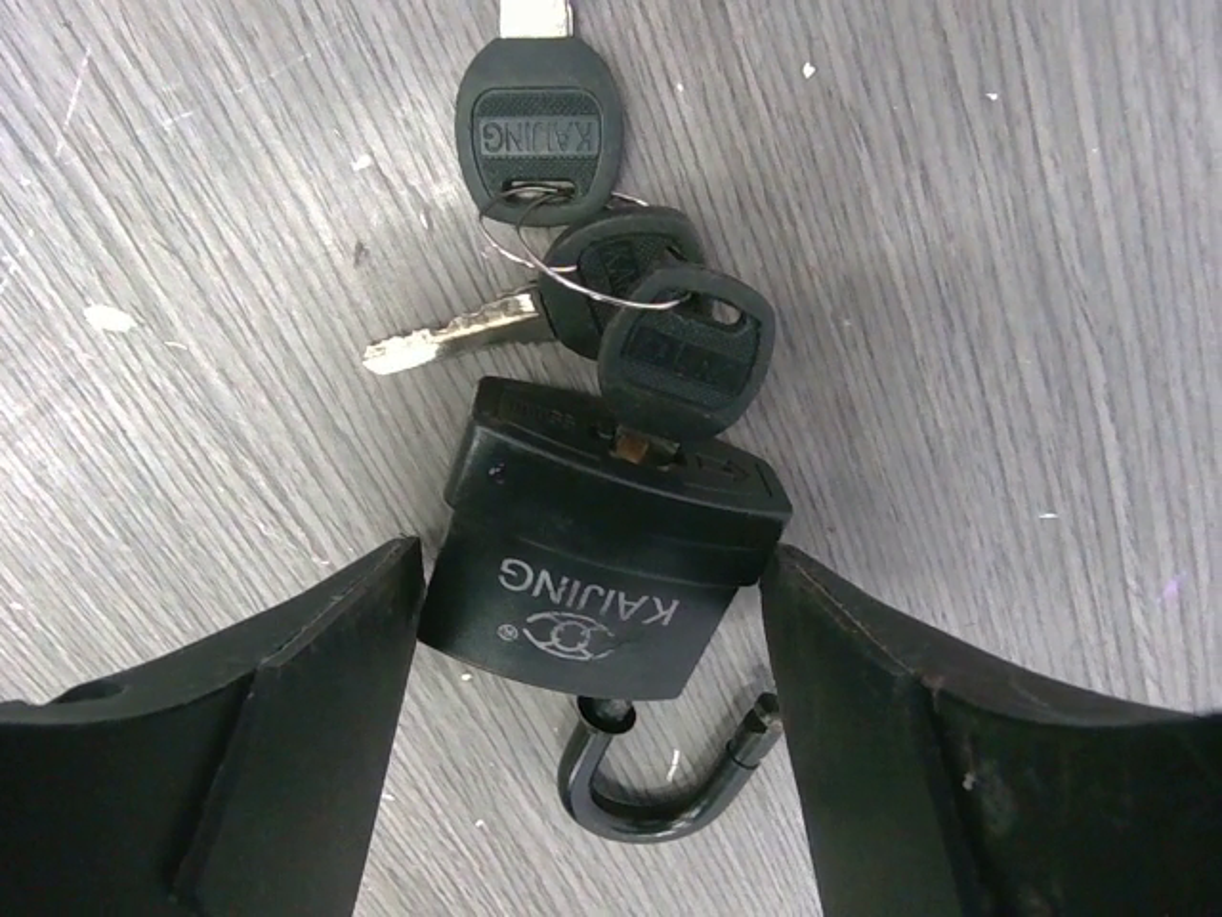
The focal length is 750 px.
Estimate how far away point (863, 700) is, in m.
0.093
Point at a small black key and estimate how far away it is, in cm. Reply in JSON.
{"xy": [680, 371], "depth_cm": 11.7}
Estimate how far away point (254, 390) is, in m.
0.141
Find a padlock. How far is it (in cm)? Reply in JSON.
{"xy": [596, 558], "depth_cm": 12.5}
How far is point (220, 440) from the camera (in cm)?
14.5
